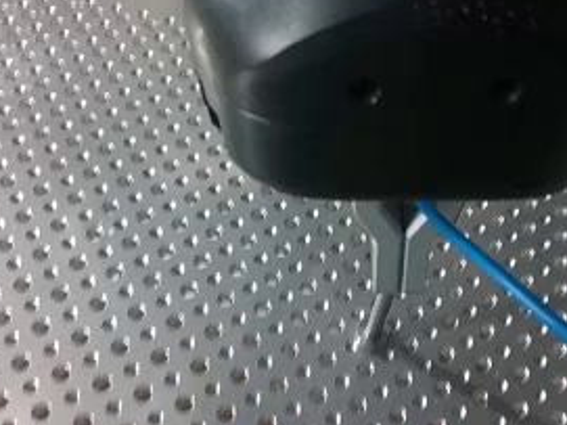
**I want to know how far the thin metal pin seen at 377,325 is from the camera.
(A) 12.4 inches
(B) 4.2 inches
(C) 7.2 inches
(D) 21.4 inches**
(A) 12.4 inches

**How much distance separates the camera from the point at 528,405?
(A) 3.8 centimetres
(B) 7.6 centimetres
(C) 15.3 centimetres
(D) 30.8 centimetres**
(D) 30.8 centimetres

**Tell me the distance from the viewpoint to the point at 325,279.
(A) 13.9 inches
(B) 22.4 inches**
(A) 13.9 inches

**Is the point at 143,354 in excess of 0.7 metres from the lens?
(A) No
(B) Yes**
(A) No

